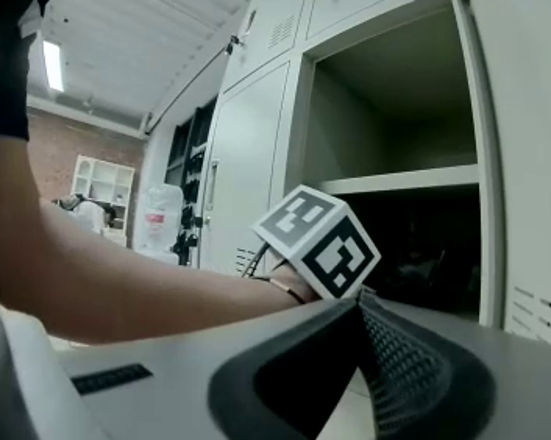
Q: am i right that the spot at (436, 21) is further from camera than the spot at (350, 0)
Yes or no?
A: no
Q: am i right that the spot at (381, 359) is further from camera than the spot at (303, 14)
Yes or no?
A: no
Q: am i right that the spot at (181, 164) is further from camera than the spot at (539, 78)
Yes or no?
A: yes
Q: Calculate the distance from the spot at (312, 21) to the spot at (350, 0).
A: 0.080 metres
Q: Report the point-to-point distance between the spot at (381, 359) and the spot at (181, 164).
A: 3.499 metres
